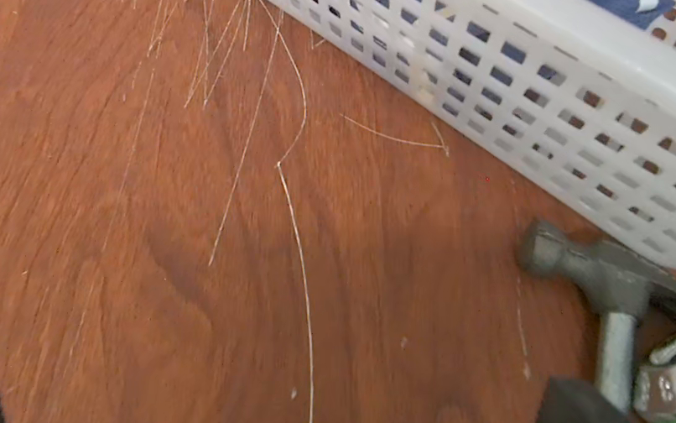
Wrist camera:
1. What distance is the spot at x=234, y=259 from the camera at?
around 193 mm
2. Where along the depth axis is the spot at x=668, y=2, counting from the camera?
around 201 mm
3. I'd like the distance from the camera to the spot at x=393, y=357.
around 188 mm
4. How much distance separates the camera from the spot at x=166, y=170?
around 203 mm
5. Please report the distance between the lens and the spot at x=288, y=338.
around 187 mm
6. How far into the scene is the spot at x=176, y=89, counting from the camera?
around 215 mm
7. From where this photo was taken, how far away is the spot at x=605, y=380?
around 185 mm
